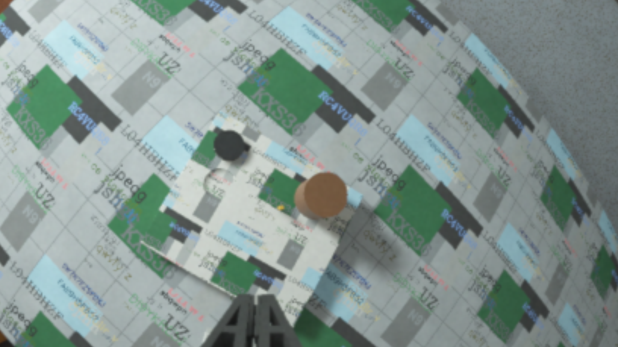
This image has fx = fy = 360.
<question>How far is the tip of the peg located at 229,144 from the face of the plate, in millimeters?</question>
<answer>8</answer>
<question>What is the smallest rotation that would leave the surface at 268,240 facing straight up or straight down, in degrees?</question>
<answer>0</answer>
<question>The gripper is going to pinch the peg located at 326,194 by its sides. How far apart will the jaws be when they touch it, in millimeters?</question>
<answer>47</answer>
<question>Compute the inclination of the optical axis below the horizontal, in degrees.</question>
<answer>73</answer>
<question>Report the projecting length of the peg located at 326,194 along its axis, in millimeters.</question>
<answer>48</answer>
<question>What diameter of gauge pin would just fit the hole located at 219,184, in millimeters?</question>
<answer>36</answer>
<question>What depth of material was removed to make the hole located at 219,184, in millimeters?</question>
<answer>4</answer>
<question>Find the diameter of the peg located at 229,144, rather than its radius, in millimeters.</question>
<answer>35</answer>
